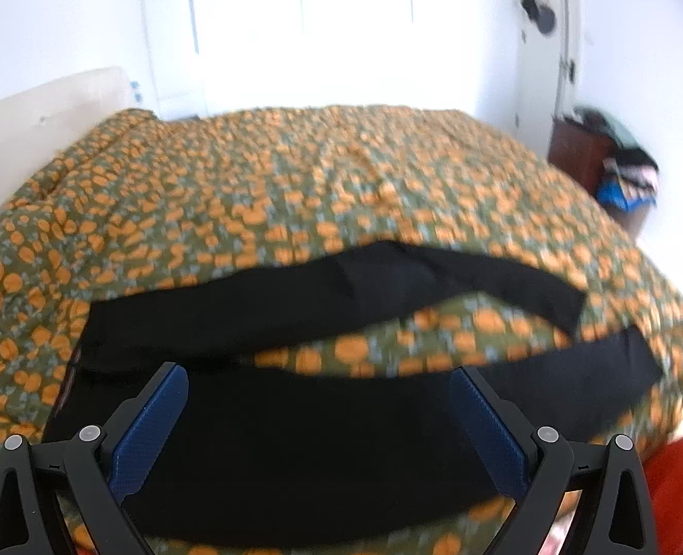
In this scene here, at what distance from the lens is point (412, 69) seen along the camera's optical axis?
78.61 inches

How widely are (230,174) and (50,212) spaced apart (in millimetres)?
549

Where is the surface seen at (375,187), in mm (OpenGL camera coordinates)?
(86, 223, -761)

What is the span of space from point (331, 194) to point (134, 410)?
0.70 metres

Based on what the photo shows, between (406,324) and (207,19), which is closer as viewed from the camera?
(406,324)

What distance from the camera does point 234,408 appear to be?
12.94 inches

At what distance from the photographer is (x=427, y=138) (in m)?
1.08

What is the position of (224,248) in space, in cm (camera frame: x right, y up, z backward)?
(-22.9, 5.6, -58.8)

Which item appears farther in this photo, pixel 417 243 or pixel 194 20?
pixel 194 20

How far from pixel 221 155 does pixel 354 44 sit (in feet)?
5.07

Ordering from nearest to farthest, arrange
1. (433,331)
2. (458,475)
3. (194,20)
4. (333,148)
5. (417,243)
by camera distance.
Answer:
(458,475)
(433,331)
(417,243)
(333,148)
(194,20)

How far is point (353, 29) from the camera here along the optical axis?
1737mm

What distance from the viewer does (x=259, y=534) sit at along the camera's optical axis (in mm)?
225

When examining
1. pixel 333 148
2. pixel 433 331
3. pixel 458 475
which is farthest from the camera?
pixel 333 148

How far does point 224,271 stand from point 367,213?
319 mm

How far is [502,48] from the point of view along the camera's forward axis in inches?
82.83

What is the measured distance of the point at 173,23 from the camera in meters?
1.46

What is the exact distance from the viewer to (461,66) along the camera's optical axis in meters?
2.08

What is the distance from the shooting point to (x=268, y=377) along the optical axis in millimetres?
362

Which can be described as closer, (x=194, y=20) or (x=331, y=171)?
(x=331, y=171)

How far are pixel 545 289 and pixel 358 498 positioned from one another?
0.44 m

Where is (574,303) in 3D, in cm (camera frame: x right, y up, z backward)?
(40.4, -4.4, -43.7)

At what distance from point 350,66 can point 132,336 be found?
2.25 meters
